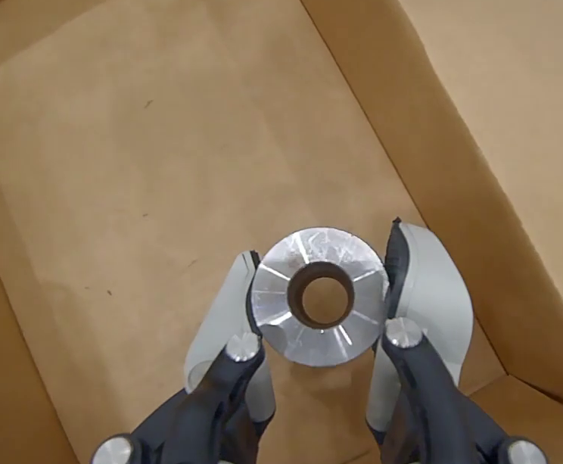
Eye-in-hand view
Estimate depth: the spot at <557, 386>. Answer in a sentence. From the viewpoint of this photo, the spot at <557, 386> is 111 millimetres away.
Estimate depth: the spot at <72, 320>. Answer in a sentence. From the viewpoint of this photo, the spot at <72, 320> is 189 millimetres away.
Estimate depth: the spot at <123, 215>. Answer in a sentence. From the viewpoint of this photo, the spot at <123, 215> is 192 millimetres away.
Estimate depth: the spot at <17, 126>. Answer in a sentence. From the viewpoint of this photo, the spot at <17, 126> is 209 millimetres away.
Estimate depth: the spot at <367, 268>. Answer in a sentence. From the viewpoint of this photo, the spot at <367, 268> is 109 millimetres away.
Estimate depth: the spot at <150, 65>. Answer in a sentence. From the viewpoint of this photo, the spot at <150, 65> is 200 millimetres away.
